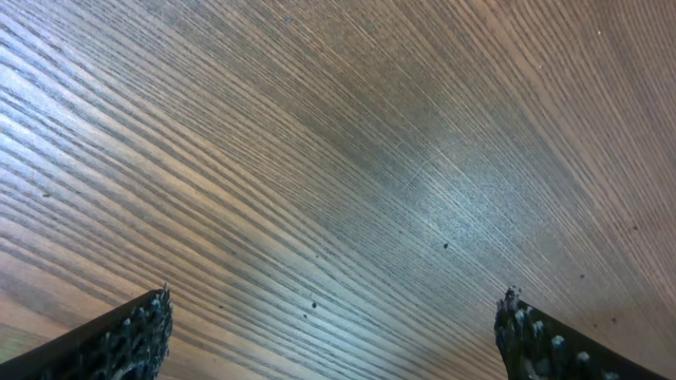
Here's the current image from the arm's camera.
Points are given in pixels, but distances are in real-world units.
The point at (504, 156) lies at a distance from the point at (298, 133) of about 118 mm.
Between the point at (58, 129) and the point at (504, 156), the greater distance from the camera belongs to the point at (504, 156).
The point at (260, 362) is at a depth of 234 mm.
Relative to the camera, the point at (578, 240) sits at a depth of 239 mm.
